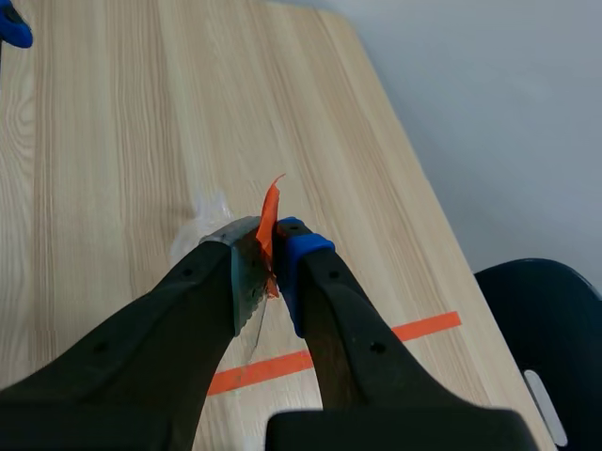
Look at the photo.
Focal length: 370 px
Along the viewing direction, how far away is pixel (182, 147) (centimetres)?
49.6 centimetres.
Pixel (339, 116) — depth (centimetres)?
63.0 centimetres.
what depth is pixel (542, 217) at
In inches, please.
39.2 inches.
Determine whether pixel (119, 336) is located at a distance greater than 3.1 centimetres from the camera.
Yes.
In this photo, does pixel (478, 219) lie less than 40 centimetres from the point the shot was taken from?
No.
